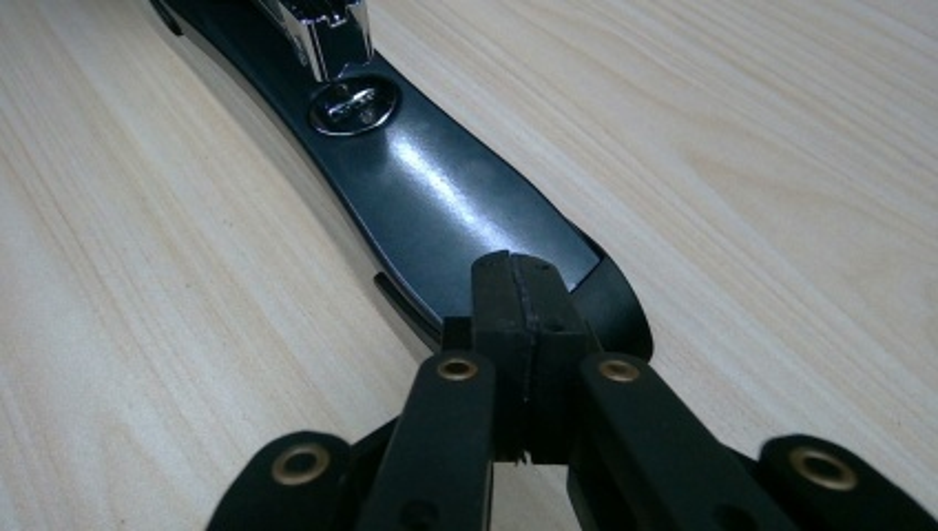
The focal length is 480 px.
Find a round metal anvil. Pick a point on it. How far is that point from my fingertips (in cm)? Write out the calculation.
Where the fingertips would meet: at (506, 293), depth ≈ 11.2 cm
Round metal anvil: at (355, 105), depth ≈ 14.1 cm
Ahead = object depth - fingertip depth = 14.1 - 11.2 = 2.9 cm
Right of the fingertips ≈ -4.2 cm
Down from the fingertips ≈ -5.4 cm
Straight-line distance = √(ahead² + right² + down²) = √(2.9² + (-4.2)² + (-5.4)²) = 7.4 cm
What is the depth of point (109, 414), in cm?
11.6
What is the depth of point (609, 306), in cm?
11.3
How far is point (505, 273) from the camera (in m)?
0.09
